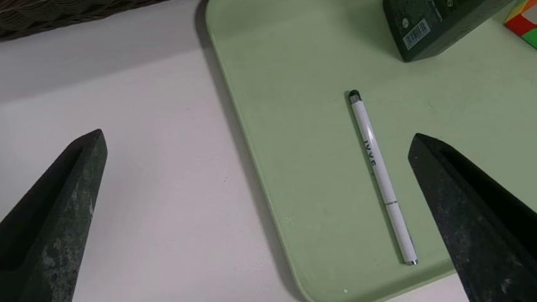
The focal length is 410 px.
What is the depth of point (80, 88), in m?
0.31
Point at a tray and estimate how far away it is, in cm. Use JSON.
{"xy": [531, 113], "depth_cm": 34.0}
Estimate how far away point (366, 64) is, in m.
0.34
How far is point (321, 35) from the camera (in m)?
0.34
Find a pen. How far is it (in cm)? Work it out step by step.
Position in the image: (370, 144)
Opposite edges: (352, 90), (412, 264)
Size in the image = sqrt((412 - 352)^2 + (264 - 90)^2) = 184 px
True size ≈ 13.9 cm
Distance = focal length * true size / size in the image = 410 * 13.9 / 184 = 31.0 cm
